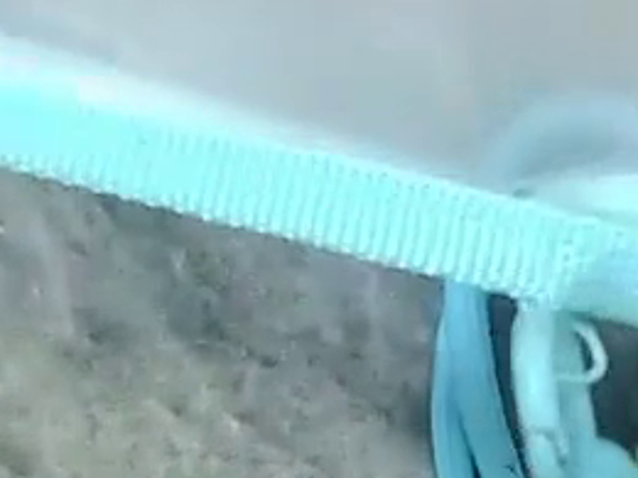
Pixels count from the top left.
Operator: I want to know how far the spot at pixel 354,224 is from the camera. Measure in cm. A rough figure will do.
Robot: In camera coordinates, the spot at pixel 354,224 has a depth of 11 cm.
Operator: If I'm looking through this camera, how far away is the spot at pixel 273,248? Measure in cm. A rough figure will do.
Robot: The depth of the spot at pixel 273,248 is 15 cm.
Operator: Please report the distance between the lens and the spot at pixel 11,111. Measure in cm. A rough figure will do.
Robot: The distance between the lens and the spot at pixel 11,111 is 11 cm.
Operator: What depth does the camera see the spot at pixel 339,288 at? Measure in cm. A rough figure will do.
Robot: The spot at pixel 339,288 lies at roughly 15 cm from the camera.
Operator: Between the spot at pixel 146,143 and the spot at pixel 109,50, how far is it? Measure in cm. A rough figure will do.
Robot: The vector from the spot at pixel 109,50 to the spot at pixel 146,143 has a length of 4 cm.
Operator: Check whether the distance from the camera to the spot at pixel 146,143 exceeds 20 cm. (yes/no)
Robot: no
